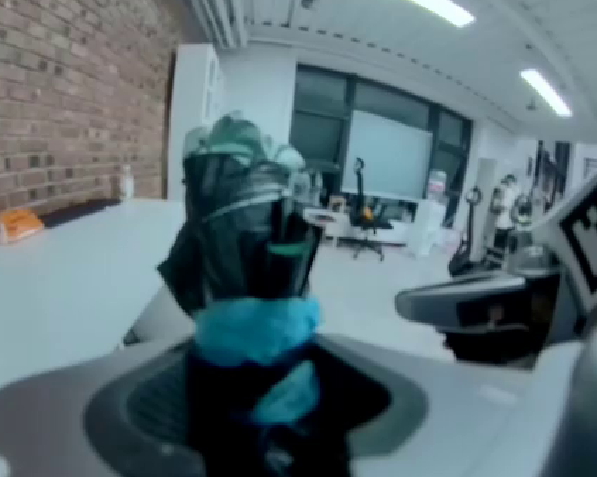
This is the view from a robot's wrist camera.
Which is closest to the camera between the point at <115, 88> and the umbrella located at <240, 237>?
The umbrella located at <240, 237> is nearer the lens.

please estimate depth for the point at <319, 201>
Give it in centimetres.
330.1 centimetres from the camera.

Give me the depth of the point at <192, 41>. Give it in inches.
55.6 inches.

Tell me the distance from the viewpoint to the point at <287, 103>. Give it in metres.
The depth is 2.445 metres.

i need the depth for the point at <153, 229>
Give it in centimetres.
That's 59.9 centimetres.

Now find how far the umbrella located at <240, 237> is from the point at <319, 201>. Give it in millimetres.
3275 millimetres

